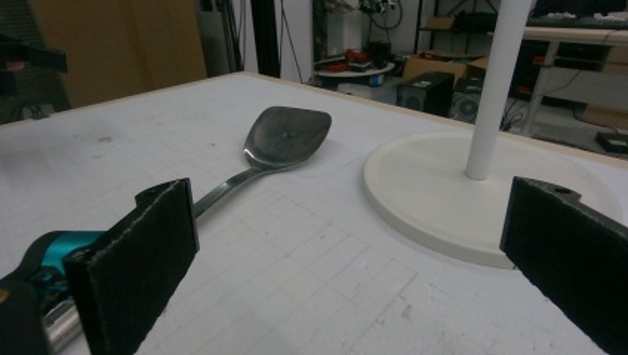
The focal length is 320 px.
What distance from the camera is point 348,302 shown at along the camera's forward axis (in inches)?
7.75

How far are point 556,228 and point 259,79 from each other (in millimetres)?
666

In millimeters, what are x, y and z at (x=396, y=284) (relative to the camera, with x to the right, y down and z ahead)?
(53, 70, 207)

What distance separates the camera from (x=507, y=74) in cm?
24.2

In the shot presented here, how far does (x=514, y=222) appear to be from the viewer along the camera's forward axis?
0.088 metres

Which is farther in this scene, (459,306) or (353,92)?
(353,92)

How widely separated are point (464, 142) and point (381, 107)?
6.78 inches

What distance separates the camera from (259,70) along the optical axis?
1.562m

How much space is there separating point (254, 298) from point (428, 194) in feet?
0.537

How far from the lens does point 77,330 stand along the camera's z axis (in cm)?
18.5

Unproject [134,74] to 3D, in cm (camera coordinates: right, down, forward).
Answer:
(-97.5, -55.5, 173.3)

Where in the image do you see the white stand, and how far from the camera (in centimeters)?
(473,184), 28.3 centimeters

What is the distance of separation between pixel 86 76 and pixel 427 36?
285.7 cm

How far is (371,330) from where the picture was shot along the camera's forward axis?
0.590 feet

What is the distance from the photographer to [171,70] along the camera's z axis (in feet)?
6.053

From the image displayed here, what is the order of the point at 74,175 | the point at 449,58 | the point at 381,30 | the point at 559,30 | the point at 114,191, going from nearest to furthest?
the point at 114,191, the point at 74,175, the point at 559,30, the point at 449,58, the point at 381,30

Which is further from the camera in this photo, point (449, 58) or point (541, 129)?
point (449, 58)

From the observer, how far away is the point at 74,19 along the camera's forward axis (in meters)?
1.499
